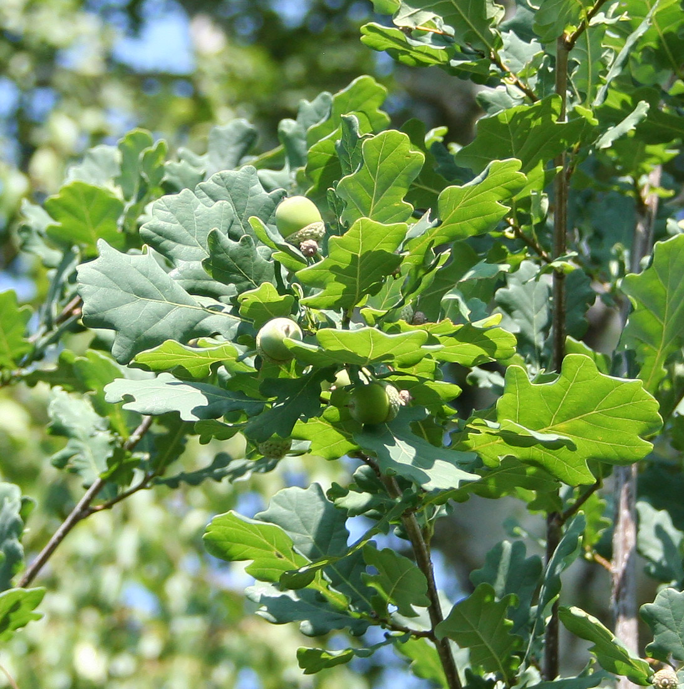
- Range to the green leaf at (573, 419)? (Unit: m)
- approx. 0.529 meters
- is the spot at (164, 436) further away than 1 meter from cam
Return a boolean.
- false
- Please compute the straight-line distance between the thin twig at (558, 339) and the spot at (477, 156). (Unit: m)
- approx. 0.104 meters
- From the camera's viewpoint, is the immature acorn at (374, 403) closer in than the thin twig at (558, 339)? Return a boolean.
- true
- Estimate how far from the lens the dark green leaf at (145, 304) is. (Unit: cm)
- approx. 54.4 centimeters
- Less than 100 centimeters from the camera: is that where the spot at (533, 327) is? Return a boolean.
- true
